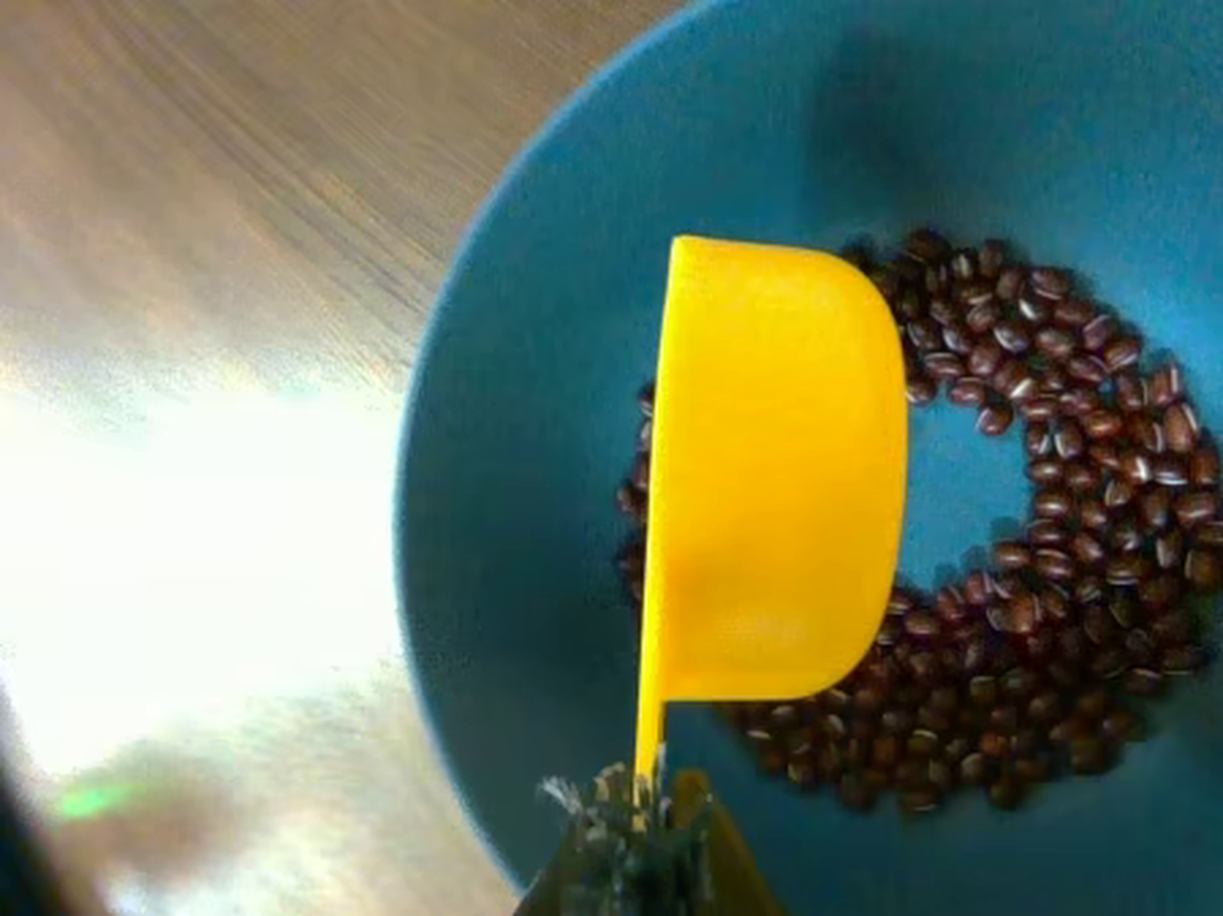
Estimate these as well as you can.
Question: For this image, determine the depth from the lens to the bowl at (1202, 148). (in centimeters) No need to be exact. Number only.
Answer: 13

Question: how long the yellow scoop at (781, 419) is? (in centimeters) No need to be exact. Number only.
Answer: 6

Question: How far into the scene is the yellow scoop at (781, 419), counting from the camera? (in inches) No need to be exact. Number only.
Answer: 4

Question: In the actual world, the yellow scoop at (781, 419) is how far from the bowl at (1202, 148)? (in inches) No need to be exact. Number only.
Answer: 3

